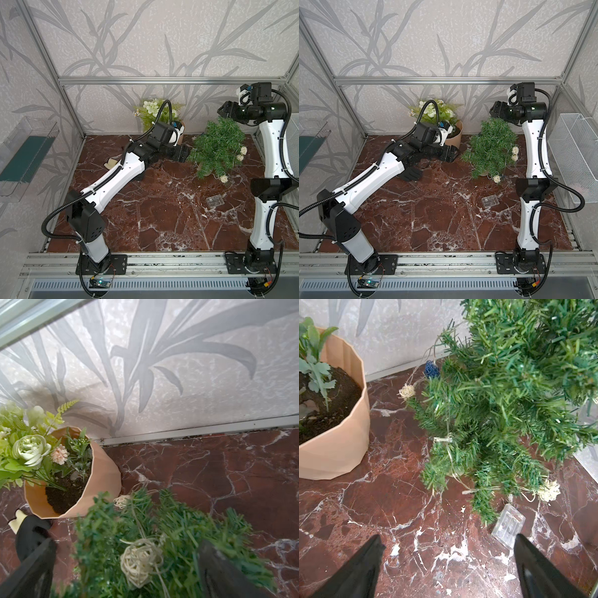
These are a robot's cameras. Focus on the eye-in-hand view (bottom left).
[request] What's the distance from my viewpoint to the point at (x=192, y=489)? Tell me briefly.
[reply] The range from the camera to the point at (x=192, y=489) is 43 cm.
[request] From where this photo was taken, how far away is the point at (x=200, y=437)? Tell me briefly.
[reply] The range from the camera to the point at (x=200, y=437) is 47 cm.
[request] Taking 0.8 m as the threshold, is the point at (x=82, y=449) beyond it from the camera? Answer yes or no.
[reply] No.
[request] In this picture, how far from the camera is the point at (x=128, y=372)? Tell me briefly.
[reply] The camera is separated from the point at (x=128, y=372) by 33 cm.
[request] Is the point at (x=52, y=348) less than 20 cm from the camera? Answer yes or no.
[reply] No.
